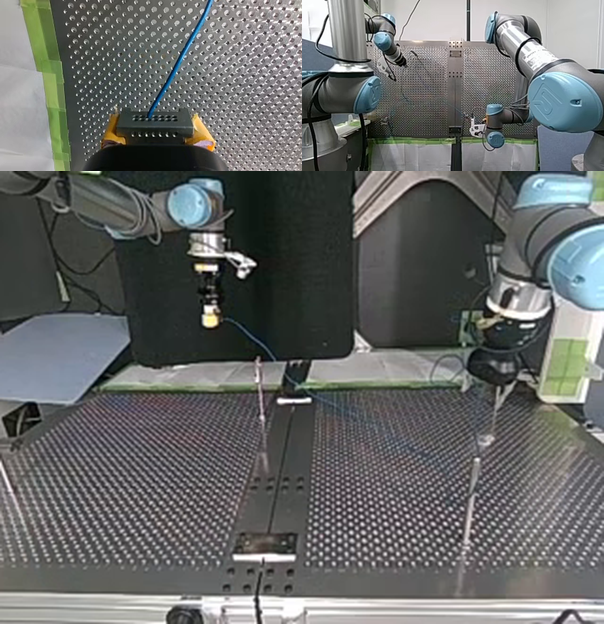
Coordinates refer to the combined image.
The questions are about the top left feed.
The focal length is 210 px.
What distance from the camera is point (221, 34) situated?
373mm

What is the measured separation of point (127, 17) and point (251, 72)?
249 millimetres

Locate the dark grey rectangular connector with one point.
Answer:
[155, 122]

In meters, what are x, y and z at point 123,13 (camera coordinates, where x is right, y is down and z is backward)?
(-0.048, -0.131, -0.363)

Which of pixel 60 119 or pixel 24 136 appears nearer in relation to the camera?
pixel 60 119

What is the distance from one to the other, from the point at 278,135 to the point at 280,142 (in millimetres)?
22

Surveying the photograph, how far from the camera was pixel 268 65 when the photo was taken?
1.301 ft

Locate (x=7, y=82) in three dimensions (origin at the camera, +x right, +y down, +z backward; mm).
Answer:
(-294, -17, -438)

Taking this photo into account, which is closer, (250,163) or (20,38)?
(20,38)

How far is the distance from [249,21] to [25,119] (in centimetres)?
49.7

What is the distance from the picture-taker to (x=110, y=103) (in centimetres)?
44.7

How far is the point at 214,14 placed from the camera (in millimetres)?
359

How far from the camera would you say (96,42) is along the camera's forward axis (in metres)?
0.39

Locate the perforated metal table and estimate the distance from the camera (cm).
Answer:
(249, 89), 42.1 cm

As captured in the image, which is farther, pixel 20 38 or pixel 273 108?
pixel 273 108

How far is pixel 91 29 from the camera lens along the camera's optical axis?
37.7 cm

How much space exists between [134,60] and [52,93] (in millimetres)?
188

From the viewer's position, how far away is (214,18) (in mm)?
361

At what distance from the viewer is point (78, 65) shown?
40.9 cm
